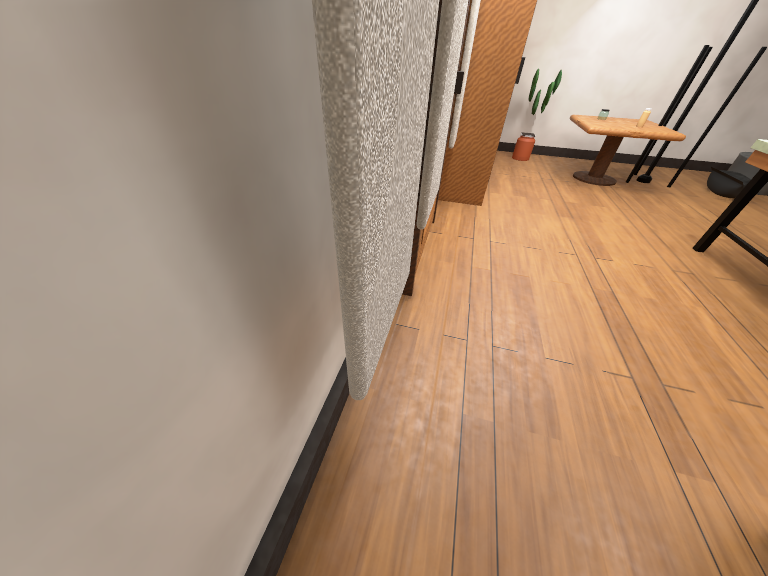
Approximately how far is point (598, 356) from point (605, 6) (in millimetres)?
4687

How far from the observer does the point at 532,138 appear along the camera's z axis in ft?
13.858

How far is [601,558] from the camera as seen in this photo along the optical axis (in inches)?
36.47

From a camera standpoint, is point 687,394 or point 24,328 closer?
point 24,328

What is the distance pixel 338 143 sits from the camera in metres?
0.310

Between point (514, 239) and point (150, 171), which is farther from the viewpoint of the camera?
point (514, 239)

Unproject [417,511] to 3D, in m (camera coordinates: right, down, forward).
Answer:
(0.120, 0.801, 1.007)

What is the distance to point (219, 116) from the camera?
415mm

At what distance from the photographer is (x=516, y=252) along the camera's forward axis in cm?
235.1

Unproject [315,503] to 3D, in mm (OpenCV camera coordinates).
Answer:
(-248, 780, 1015)

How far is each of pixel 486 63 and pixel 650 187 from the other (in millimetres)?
2995

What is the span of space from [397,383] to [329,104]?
129.2 cm

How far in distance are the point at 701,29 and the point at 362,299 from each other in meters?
5.882

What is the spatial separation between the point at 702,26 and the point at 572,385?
16.853 ft

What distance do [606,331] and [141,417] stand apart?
7.003 feet

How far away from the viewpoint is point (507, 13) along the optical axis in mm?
2114

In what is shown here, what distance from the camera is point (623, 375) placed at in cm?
146.6

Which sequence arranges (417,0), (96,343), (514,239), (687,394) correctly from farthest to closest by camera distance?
(514,239) > (687,394) > (417,0) > (96,343)

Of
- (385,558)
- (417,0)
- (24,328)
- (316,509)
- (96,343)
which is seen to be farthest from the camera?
(316,509)

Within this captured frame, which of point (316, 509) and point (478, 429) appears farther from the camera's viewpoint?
point (478, 429)

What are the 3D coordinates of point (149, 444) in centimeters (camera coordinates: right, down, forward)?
(-34.2, 22.8, 41.0)

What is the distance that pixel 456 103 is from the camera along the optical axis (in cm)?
229.6

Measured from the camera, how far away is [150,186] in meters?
0.341
